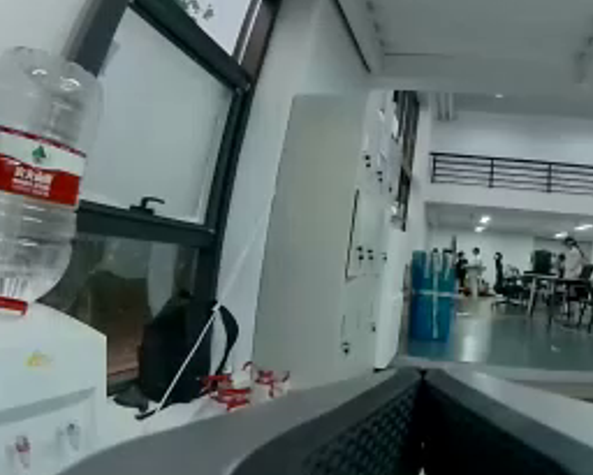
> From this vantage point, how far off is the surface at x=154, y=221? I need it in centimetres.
approximately 145.1 centimetres
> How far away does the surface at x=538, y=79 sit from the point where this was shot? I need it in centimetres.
approximately 209.6 centimetres
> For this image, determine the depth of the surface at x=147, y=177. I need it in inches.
approximately 56.2 inches
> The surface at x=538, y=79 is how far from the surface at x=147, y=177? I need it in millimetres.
approximately 2708 millimetres
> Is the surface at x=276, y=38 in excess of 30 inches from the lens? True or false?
true
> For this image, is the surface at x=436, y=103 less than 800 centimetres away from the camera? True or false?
true
